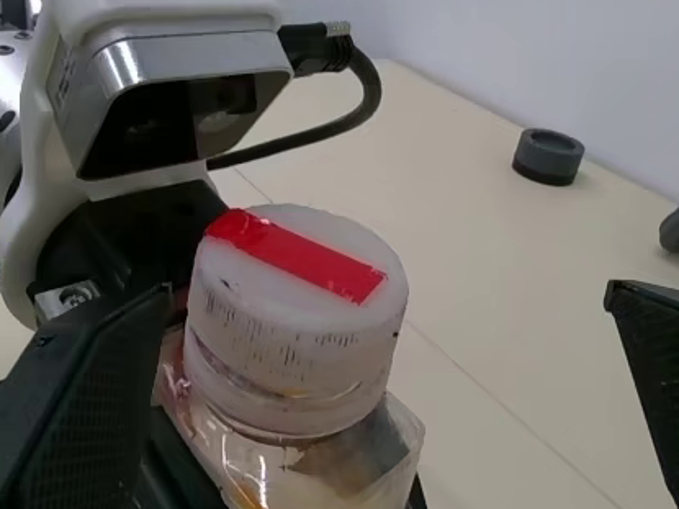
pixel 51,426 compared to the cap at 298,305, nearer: Pixel 51,426
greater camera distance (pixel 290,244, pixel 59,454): Pixel 290,244
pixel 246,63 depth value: 124 millimetres
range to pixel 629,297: 98 millimetres
